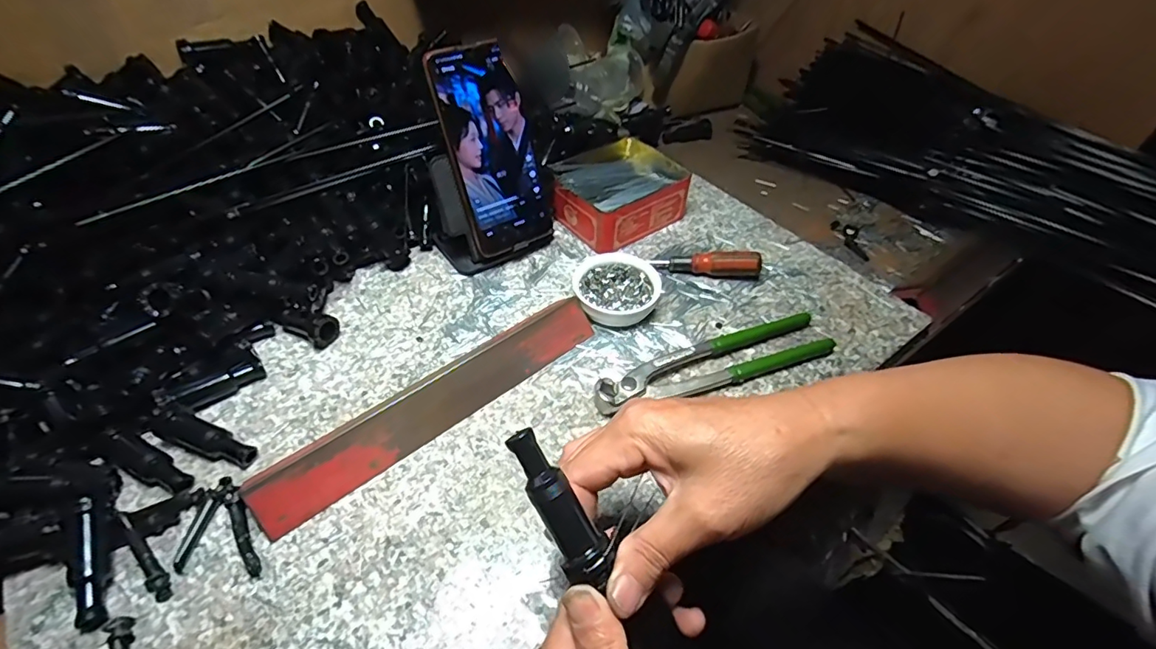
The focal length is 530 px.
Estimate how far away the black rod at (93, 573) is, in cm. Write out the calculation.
Edges: (87, 497), (91, 631)
Physical span parallel to the image plane ≈ 7.3 cm
Span in the image = √((91 - 87)² + (631 - 497)²) = 134 px
Distance = focal length · physical span / span in the image = 530 · 7.3 / 134 = 28.9 cm
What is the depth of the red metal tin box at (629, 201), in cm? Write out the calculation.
Edges: (554, 194), (688, 194)
Physical span parallel to the image plane ≈ 13.7 cm
Span in the image = 688 - 554 = 134 px
Distance = focal length · physical span / span in the image = 530 · 13.7 / 134 = 54.2 cm
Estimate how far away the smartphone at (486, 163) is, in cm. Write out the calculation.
Edges: (467, 44), (518, 250)
Physical span parallel to the image plane ≈ 18.1 cm
Span in the image = √((518 - 467)² + (250 - 44)²) = 212 px
Distance = focal length · physical span / span in the image = 530 · 18.1 / 212 = 45.2 cm
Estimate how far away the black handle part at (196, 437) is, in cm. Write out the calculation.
Edges: (153, 416), (254, 460)
Physical span parallel to the image plane ≈ 7.3 cm
Span in the image = √((254 - 153)² + (460 - 416)²) = 110 px
Distance = focal length · physical span / span in the image = 530 · 7.3 / 110 = 35.2 cm
